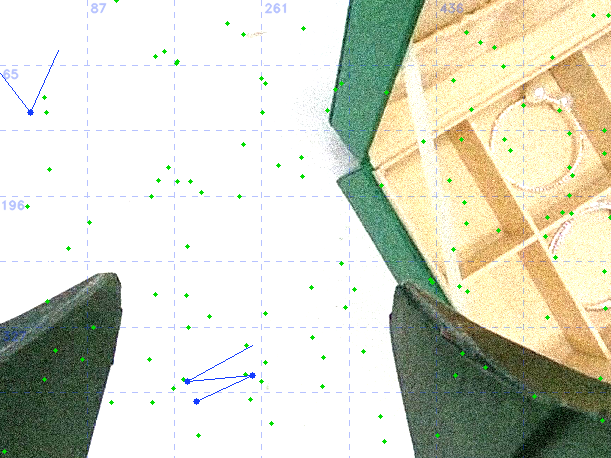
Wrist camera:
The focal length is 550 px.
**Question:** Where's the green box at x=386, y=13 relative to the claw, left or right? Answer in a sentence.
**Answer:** Compared with the jaws, the green box at x=386, y=13 is off to the right.

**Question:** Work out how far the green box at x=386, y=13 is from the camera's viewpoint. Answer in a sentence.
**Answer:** From the viewpoint of this photo, the green box at x=386, y=13 is 16.7 centimeters away.

